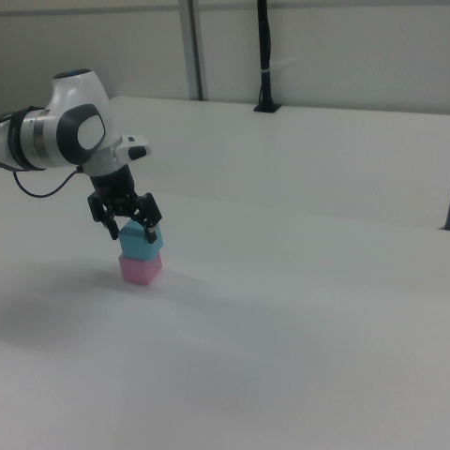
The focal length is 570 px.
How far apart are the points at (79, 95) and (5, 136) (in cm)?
13.7
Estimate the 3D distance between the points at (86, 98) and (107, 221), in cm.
27.4
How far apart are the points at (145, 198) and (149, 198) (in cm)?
0.9
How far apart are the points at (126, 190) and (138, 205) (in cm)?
5.4
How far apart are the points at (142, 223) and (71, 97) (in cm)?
27.6
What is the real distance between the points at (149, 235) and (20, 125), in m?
0.321
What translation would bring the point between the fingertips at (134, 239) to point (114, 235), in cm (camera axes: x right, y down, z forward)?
-4.1, -0.7, 1.6
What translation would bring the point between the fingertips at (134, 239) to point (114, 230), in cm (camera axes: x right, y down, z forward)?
-4.1, -1.9, 1.5
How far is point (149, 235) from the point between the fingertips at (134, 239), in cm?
5.3
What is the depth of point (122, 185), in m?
1.037
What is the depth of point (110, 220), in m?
1.135
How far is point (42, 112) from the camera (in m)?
0.908
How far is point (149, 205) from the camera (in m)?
1.060
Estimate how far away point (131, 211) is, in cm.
107.3
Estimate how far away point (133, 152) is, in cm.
101.6
